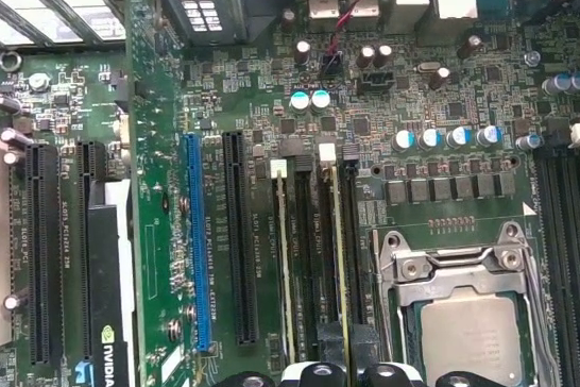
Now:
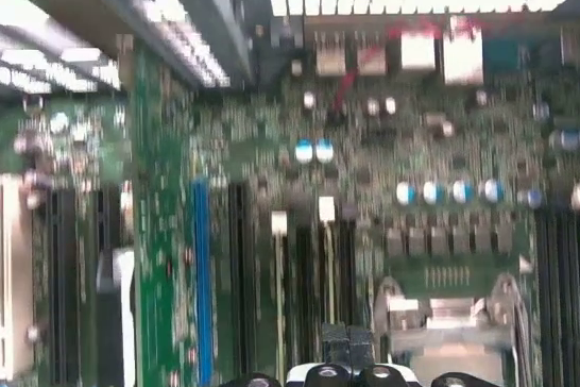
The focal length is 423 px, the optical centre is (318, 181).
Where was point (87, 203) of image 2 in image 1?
[71, 161]
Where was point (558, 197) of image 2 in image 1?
[556, 134]
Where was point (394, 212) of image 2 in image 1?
[394, 160]
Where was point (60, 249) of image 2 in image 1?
[41, 210]
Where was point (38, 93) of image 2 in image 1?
[17, 44]
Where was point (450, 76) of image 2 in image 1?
[444, 16]
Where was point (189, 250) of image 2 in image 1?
[184, 200]
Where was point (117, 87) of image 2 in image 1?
[102, 40]
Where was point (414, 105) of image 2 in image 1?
[408, 54]
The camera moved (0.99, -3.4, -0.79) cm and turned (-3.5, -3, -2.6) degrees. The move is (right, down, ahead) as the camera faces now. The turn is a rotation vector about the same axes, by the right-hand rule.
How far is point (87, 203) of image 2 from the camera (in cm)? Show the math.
Same point in image 1: (71, 161)
Lens distortion: small
With the camera's turn undone = (71, 161) rotated by (3.5, 3, 2.6) degrees = (100, 125)
Parallax in y = 125 - 203 = -78 px
Pixels from centre = 125 - 181 = -56 px
Depth = (focal length * move down - pixels from centre * move ahead) / parallax = (423 * (-3.4) - (-56) * (-0.79)) / (-78) = (-1438.2 - 44.24) / (-78) = -1482.44 / (-78) = 19.0 cm
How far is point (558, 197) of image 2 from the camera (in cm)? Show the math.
Same point in image 1: (556, 134)
Lens distortion: small
With the camera's turn undone = (556, 134) rotated by (3.5, 3, 2.6) degrees = (591, 118)
Parallax in y = 118 - 197 = -79 px
Pixels from centre = 118 - 181 = -63 px
Depth = (focal length * move down - pixels from centre * move ahead) / parallax = (423 * (-3.4) - (-63) * (-0.79)) / (-79) = (-1438.2 - 49.77) / (-79) = -1487.97 / (-79) = 18.8 cm
